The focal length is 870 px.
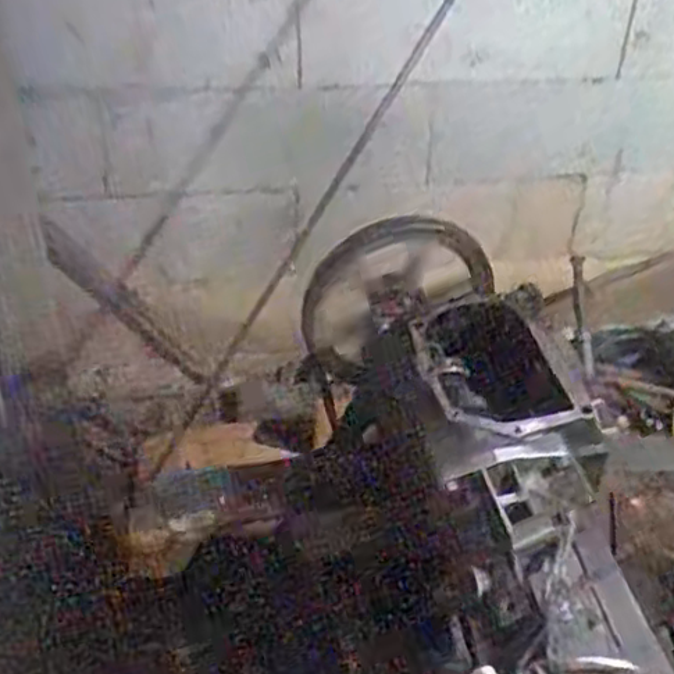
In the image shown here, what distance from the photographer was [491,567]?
73.6cm

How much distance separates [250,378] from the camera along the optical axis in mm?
1977

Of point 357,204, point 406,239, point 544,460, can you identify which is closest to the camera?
point 544,460

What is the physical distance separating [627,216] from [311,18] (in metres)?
0.753

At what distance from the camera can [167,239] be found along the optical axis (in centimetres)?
163.5

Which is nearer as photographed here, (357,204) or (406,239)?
(406,239)

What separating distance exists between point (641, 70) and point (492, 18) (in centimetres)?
31.9

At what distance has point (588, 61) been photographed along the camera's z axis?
1604mm

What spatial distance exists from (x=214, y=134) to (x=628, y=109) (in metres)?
0.776

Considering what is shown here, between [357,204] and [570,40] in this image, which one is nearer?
[570,40]

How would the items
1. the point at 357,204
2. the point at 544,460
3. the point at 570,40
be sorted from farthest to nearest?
the point at 357,204 → the point at 570,40 → the point at 544,460

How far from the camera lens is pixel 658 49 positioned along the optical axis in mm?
1605

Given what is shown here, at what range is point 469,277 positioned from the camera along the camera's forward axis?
3.435 feet

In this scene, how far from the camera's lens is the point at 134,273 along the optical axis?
5.547ft

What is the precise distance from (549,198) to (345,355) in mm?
847

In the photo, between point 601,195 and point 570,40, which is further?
point 601,195

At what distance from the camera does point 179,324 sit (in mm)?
1835

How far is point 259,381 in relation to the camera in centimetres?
198.6

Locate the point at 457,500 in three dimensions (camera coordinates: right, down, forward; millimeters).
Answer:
(111, 151, 778)

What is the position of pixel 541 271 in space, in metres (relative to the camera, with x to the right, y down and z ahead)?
(0.437, -0.135, 1.851)

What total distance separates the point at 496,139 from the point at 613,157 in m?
0.239

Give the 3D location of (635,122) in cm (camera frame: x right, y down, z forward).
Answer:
(57.1, -40.2, 167.7)

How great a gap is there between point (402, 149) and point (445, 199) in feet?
0.462
